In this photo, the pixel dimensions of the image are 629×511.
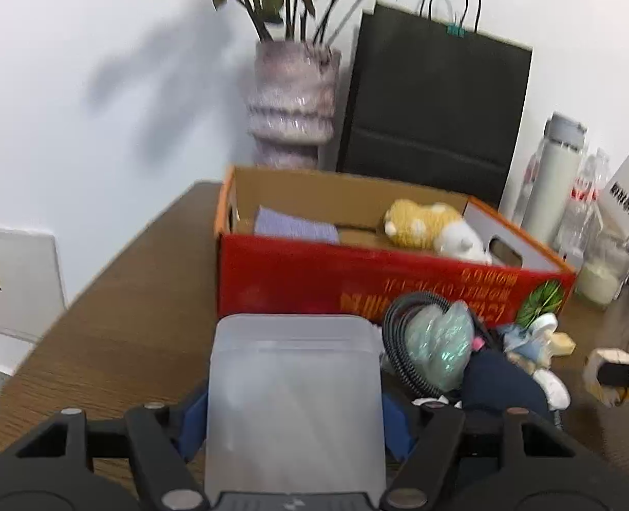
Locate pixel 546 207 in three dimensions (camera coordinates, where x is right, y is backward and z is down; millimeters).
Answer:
(349, -502, -80)

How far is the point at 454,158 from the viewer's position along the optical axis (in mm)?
530

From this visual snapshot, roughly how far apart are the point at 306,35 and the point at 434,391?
1.528 feet

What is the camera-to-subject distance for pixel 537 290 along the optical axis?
0.299 m

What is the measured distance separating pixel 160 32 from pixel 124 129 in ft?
0.627

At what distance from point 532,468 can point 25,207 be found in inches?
36.38

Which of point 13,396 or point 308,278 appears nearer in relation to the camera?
point 13,396

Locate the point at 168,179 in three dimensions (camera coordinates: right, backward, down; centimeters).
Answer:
(-26.4, -65.8, -14.3)

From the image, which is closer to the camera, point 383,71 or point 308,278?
point 308,278

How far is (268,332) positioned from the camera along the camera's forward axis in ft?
0.424

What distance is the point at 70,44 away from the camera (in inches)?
21.27

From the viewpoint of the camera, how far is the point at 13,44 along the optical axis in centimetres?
51.9

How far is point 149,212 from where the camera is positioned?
0.682 metres

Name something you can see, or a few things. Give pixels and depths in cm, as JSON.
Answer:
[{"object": "frosted translucent plastic box", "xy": [295, 391], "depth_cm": 11.8}, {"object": "red cardboard box", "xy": [352, 278], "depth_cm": 26.6}]

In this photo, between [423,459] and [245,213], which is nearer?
[423,459]

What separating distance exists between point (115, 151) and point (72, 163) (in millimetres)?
107

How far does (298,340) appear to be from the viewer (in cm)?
12.7

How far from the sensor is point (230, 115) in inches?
24.25
